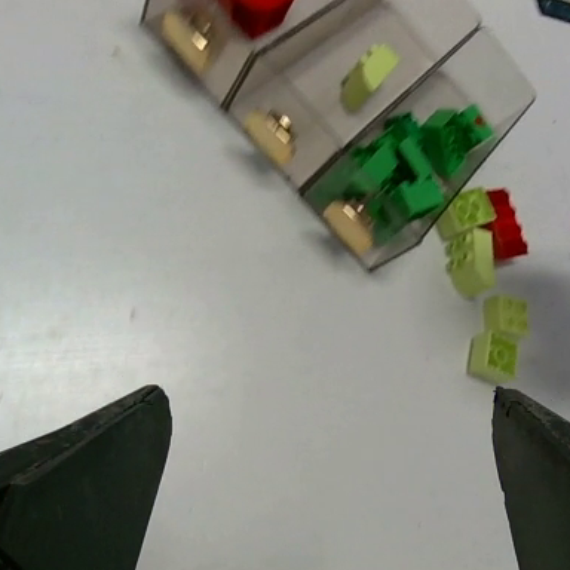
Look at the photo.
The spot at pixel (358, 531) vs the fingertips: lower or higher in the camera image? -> In the camera image, the spot at pixel (358, 531) appears lower than the fingertips.
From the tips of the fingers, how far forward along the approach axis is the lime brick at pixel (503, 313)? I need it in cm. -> 23.7 cm along the approach axis.
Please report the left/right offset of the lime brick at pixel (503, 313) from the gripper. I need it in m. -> 0.131 m right or so.
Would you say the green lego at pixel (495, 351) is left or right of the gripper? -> right
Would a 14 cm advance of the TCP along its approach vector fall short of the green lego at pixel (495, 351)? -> Yes.
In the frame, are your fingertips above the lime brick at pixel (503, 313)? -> No.
